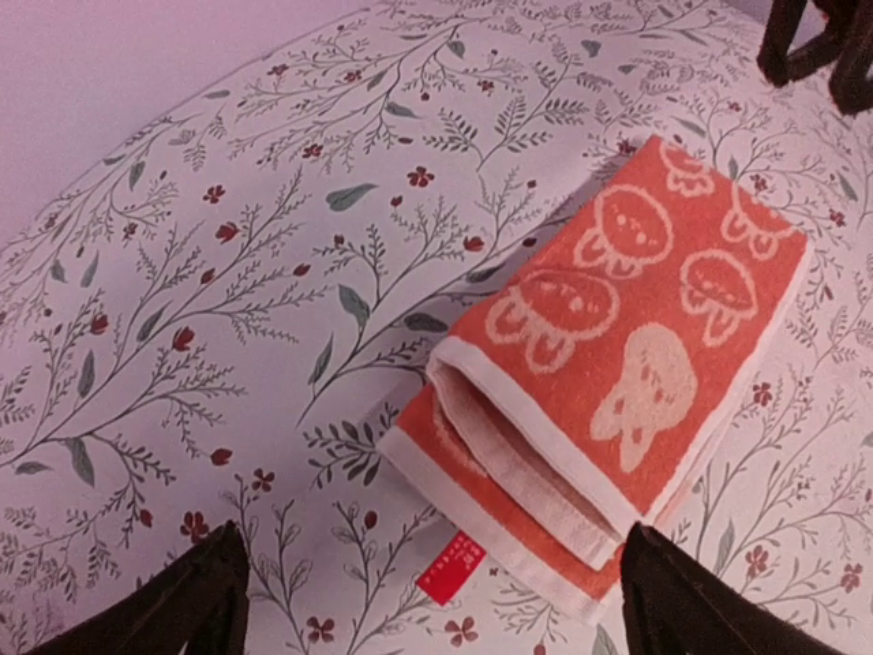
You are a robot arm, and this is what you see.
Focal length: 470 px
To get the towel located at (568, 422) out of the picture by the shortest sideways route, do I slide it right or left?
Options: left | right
right
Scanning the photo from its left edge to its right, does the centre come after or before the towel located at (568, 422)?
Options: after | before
before
